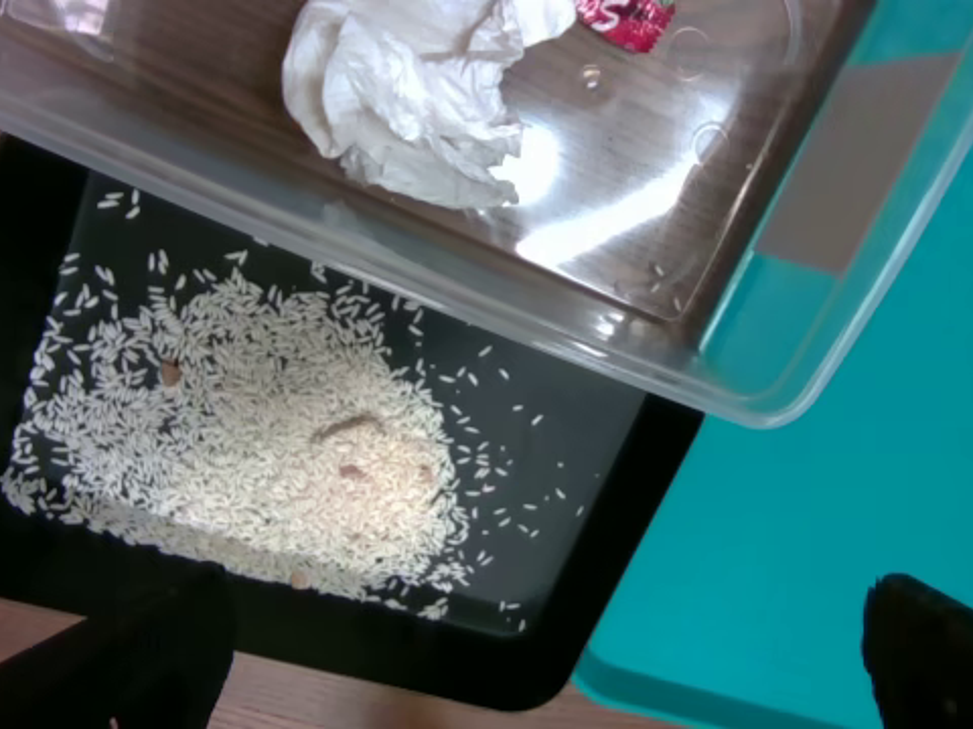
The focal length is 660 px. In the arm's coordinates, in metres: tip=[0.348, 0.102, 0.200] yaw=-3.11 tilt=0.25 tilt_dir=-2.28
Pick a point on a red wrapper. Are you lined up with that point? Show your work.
Red wrapper: pixel (639, 31)
Going straight down, the gripper lands at: (472, 320)
Error right in the picture ~ 0.067 m
Error up in the picture ~ 0.117 m
Picture right, in the arm's axes = (cos(yaw), sin(yaw)) = (cos(-3.11), sin(-3.11)) = (-1.000, -0.032)
Picture up, in the arm's axes = (-sin(yaw), cos(yaw)) = (0.032, -1.000)
Move = error right * picture right + error up * picture up = 0.067 * (-1.000, -0.032) + 0.117 * (0.032, -1.000) = (-0.063, -0.119) m
Goal = tip + move = (0.348, 0.102) + (-0.063, -0.119) = (0.285, -0.017) m
Length of the move = sqrt((-0.063)**2 + (-0.119)**2) = 0.135 m
Lined up (within 0.02 m)? 0.135 >= 0.02, so no
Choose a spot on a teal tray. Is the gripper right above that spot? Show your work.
Teal tray: pixel (971, 472)
Going straight down, the gripper lands at: (472, 320)
Error right in the picture ~ 0.273 m
Error up in the picture ~ -0.093 m
Picture right, in the arm's axes = (cos(yaw), sin(yaw)) = (cos(-3.11), sin(-3.11)) = (-1.000, -0.032)
Picture up, in the arm's axes = (-sin(yaw), cos(yaw)) = (0.032, -1.000)
Move = error right * picture right + error up * picture up = 0.273 * (-1.000, -0.032) + (-0.093) * (0.032, -1.000) = (-0.276, 0.084) m
Goal = tip + move = (0.348, 0.102) + (-0.276, 0.084) = (0.072, 0.186) m
Length of the move = sqrt((-0.276)**2 + 0.084**2) = 0.288 m
Lined up (within 0.02 m)? 0.288 >= 0.02, so no
